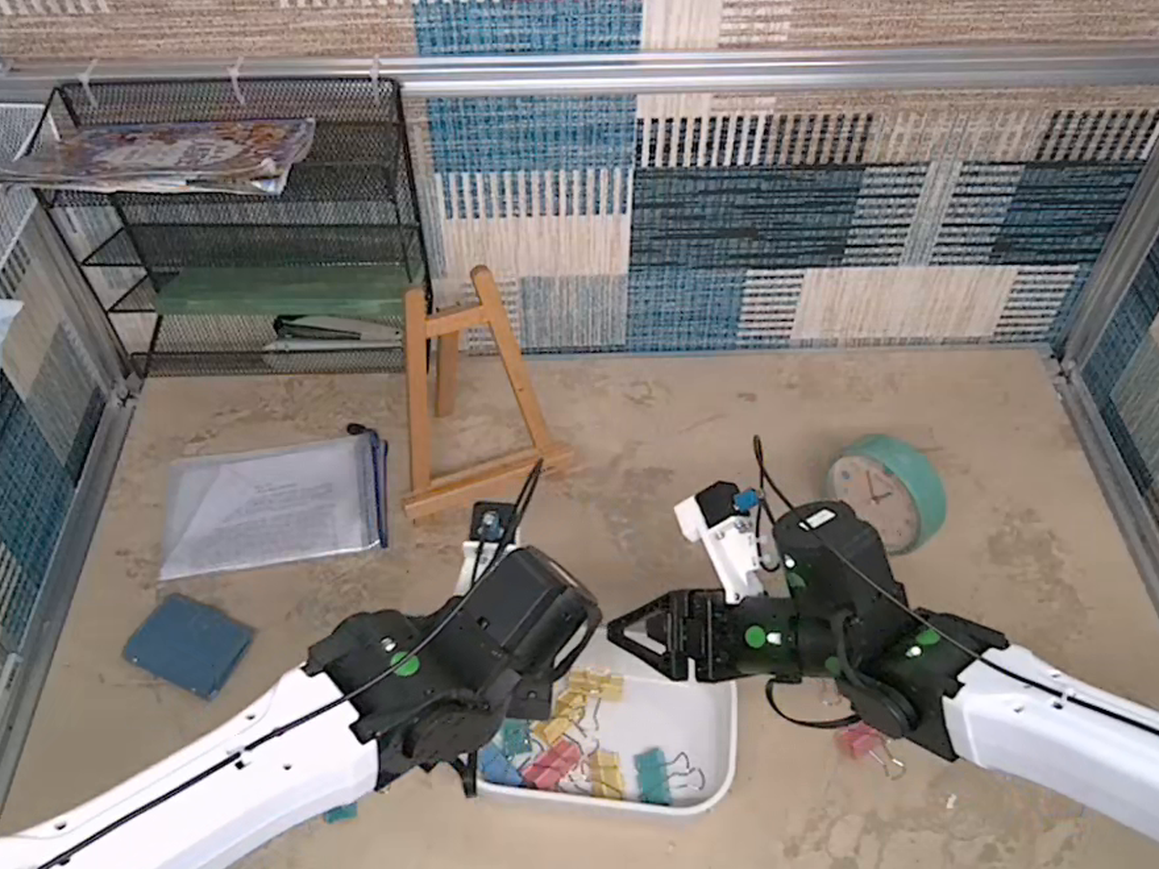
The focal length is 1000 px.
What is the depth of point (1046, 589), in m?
1.02
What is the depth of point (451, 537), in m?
1.07
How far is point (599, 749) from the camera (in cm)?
91.3
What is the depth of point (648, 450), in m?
1.14
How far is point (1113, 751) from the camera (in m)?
0.52
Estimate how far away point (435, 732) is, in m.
0.52
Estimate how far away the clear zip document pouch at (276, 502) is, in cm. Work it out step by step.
Edge pixels: (166, 520), (387, 485)
True span ≈ 24.3 cm
Span in pixels = sqrt((387 - 166)^2 + (520 - 485)^2) = 224 px
Depth = focal length * true span / span in pixels = 1000 * 24.3 / 224 = 108.5 cm
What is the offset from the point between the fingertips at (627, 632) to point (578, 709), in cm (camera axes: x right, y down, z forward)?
-3.7, 9.5, 12.9
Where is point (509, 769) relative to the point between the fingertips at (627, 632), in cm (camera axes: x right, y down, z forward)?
-10.0, 13.6, 8.0
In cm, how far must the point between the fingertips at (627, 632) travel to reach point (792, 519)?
19.1
